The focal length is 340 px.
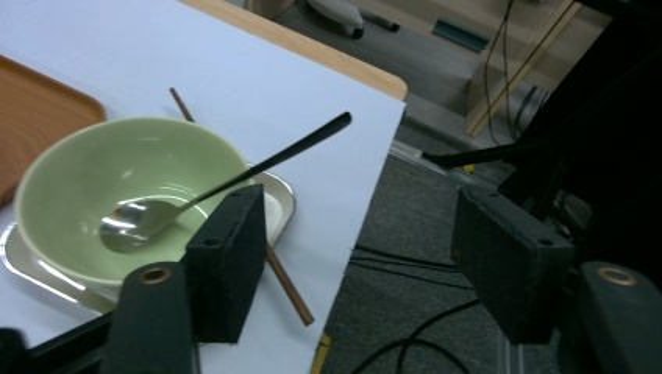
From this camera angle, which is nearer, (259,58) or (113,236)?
(113,236)

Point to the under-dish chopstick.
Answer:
(288,289)

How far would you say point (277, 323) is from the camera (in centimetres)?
22.9

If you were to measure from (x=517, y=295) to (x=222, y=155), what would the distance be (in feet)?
0.66

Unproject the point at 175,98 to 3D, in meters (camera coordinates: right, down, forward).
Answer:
(-0.143, -0.083, 0.313)

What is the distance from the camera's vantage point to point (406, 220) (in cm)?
116.0

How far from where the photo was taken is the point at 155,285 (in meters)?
0.06

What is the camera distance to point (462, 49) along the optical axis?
4.336 ft

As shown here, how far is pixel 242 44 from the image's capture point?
436 millimetres

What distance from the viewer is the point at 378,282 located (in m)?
0.98

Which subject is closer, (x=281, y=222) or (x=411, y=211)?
(x=281, y=222)

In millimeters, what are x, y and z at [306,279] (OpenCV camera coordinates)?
(-17, 70, 255)

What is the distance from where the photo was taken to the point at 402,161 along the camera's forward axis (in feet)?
4.42

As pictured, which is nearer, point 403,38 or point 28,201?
point 28,201

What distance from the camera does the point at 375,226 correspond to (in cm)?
110.9

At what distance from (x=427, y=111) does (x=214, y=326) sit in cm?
165.7

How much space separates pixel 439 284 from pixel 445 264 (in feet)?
0.27

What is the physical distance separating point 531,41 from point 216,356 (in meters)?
1.42
